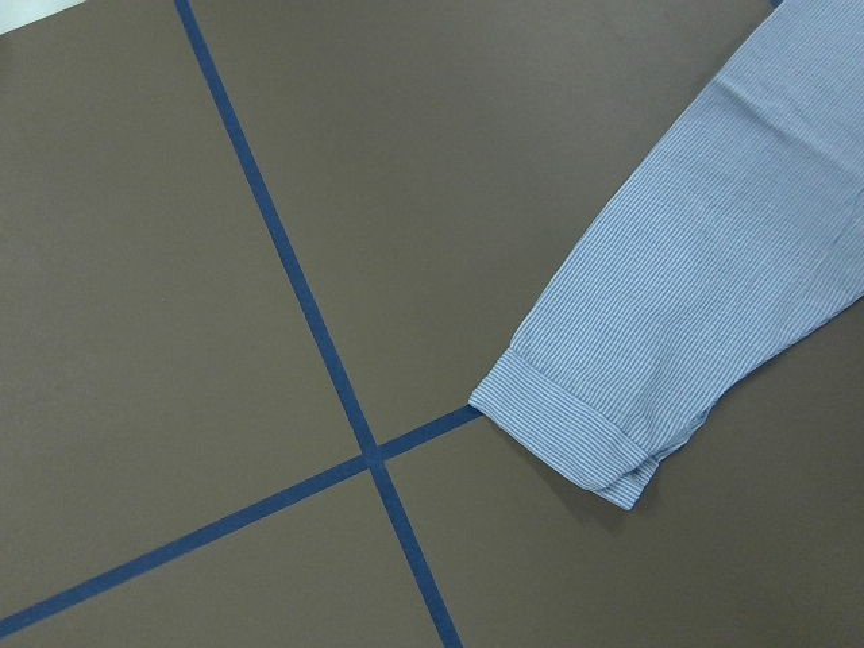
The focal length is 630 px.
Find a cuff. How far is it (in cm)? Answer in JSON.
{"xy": [574, 439], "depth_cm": 37.8}
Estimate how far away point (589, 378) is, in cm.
39.1
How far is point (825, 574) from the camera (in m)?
0.367
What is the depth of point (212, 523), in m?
0.381
